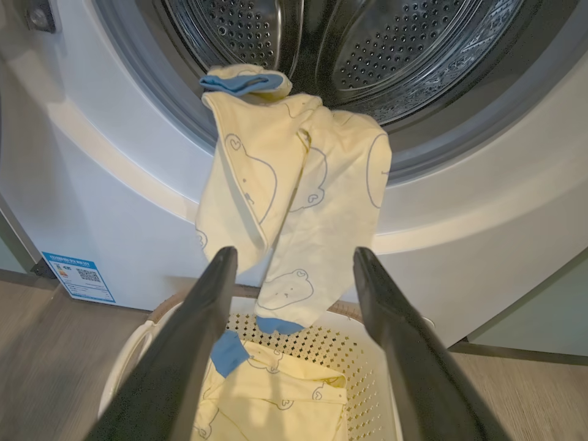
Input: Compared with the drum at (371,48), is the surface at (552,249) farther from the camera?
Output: no
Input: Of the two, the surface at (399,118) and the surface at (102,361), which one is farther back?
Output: surface at (102,361)
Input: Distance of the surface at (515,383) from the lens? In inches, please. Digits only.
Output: 20.1
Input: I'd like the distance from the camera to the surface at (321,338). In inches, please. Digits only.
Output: 16.3
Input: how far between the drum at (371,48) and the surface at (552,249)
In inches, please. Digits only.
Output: 16.5
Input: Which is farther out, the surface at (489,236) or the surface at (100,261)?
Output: surface at (100,261)
